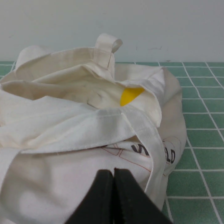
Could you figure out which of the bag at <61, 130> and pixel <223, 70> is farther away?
Pixel <223, 70>.
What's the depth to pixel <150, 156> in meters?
0.244 m.
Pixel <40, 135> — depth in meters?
0.255 m.
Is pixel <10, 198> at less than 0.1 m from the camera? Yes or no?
No.
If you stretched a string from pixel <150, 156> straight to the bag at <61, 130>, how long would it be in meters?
0.081 m.
